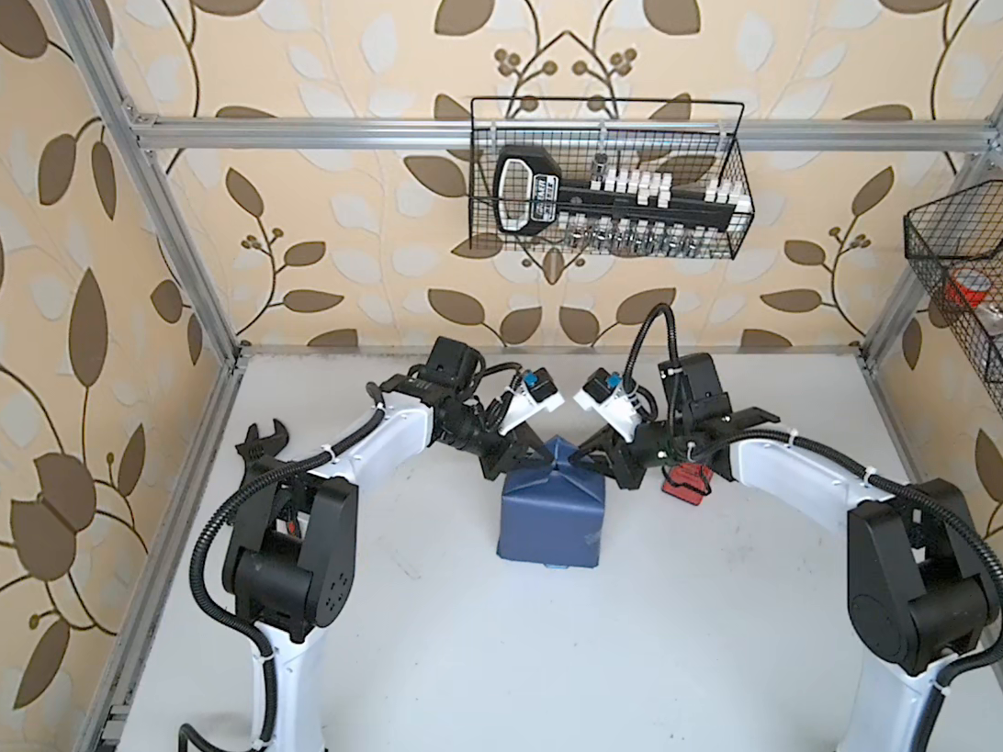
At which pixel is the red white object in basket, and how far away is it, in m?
(964, 282), 0.899 m
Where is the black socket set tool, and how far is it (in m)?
(611, 210), 0.869 m
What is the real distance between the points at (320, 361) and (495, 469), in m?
0.54
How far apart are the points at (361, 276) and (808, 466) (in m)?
0.80
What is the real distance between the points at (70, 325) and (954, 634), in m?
0.99
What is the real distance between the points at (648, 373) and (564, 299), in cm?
41.1
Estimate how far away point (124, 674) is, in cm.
91.4
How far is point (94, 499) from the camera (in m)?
0.89
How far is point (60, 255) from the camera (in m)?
0.82
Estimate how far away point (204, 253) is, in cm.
111.3
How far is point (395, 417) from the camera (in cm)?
67.5
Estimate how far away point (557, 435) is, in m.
0.89
